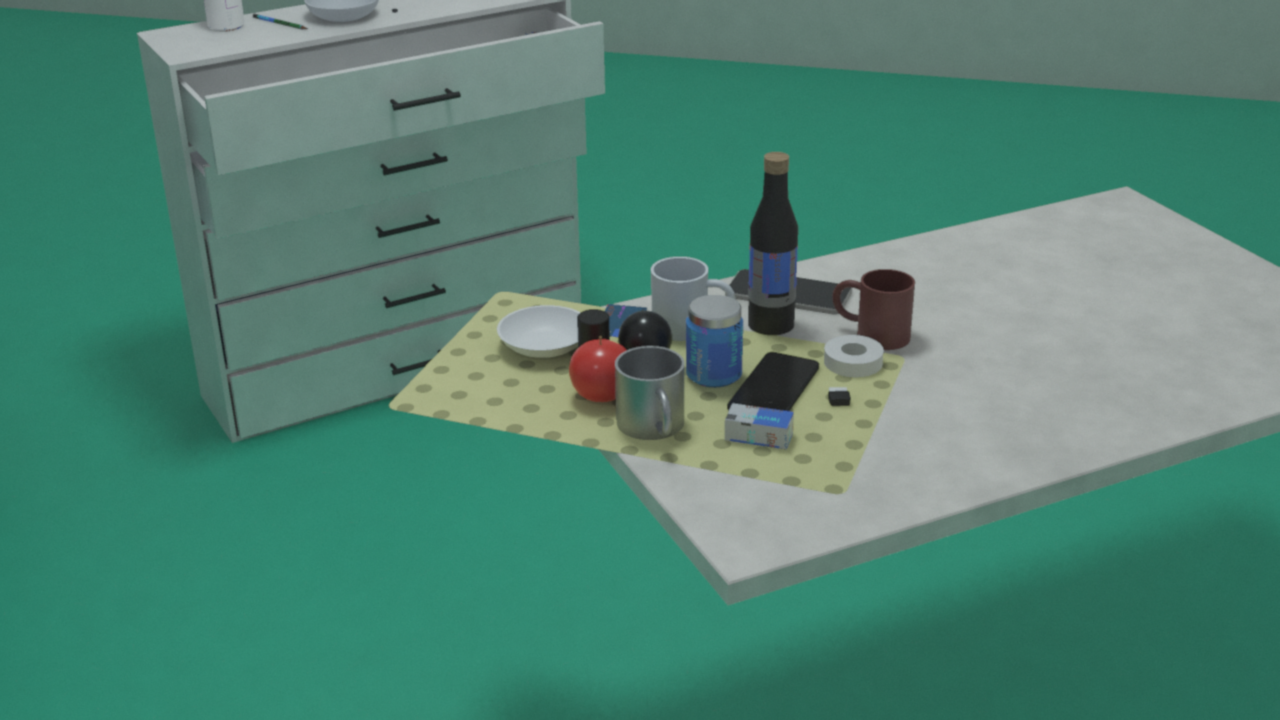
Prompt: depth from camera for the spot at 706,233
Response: about 3.66 m

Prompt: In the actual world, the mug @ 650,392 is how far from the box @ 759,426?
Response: about 0.13 m

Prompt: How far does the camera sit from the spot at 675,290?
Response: about 1.94 m

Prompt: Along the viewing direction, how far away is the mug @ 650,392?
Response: about 1.75 m

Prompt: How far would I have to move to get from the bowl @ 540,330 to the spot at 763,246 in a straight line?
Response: about 0.30 m

